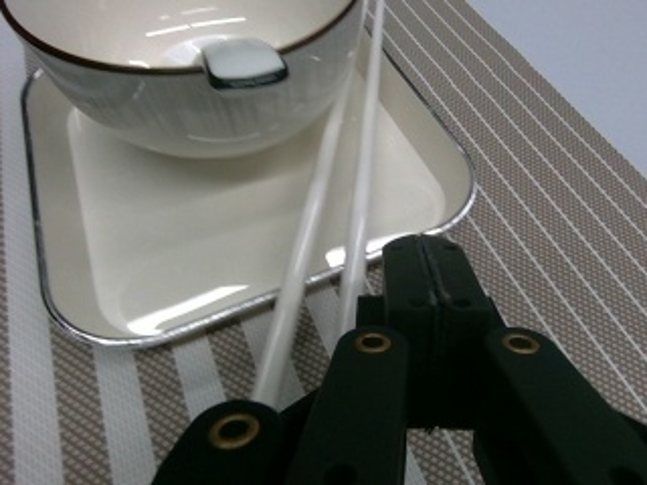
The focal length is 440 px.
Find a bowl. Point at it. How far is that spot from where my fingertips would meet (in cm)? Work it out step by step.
Where the fingertips would meet: pixel (417, 271), depth: about 11.4 cm
Bowl: pixel (120, 45), depth: about 17.5 cm
Forward = object depth - fingertip depth = 17.5 - 11.4 = 6.1 cm
Right of the fingertips: about -11.4 cm
Down from the fingertips: about -8.7 cm
Straight-line distance = sqrt(forward^2 + right^2 + down^2) = sqrt(6.1^2 + (-11.4)^2 + (-8.7)^2) = 15.6 cm
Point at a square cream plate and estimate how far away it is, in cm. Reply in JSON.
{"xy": [166, 229], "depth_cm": 16.5}
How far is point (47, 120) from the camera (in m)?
0.180
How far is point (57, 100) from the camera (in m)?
0.189
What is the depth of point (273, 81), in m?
0.096
